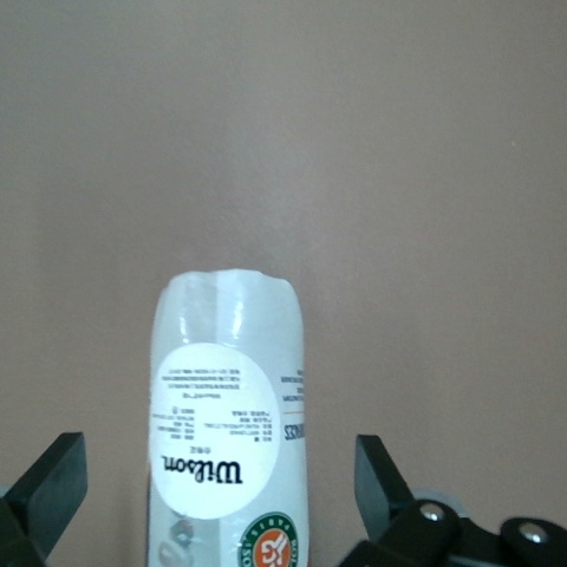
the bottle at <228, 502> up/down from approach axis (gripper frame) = 1.0 inches down
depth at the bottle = 7.2 inches
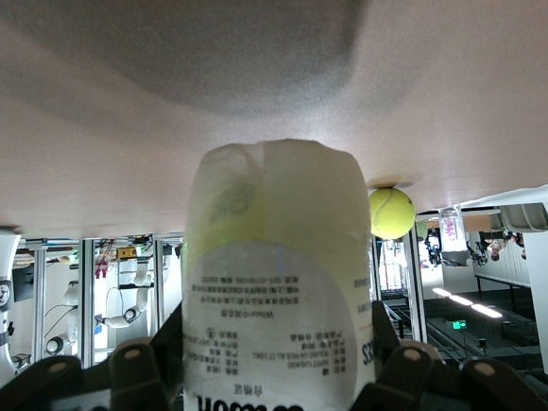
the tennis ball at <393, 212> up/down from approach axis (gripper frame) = 0.3 inches up
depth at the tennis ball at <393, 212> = 17.9 inches
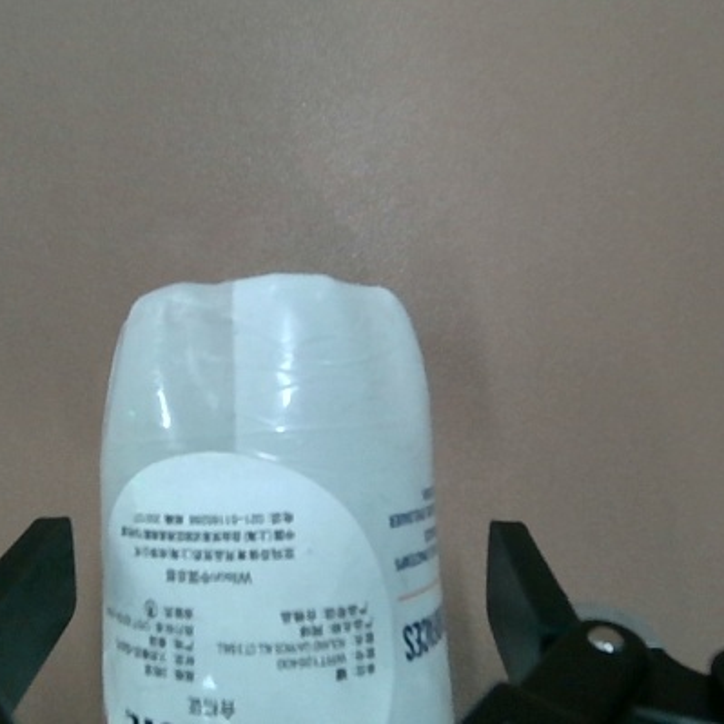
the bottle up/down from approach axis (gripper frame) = 1.1 inches up
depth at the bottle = 5.1 inches
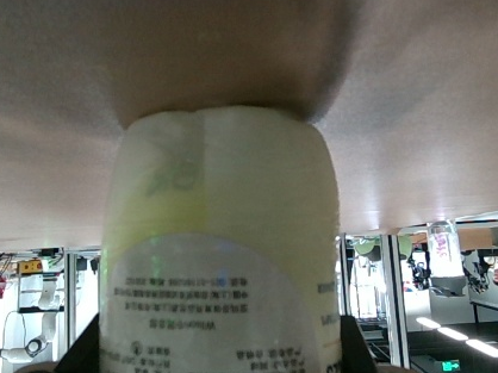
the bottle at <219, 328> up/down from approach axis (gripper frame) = 1.3 inches up
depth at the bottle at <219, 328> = 4.0 inches
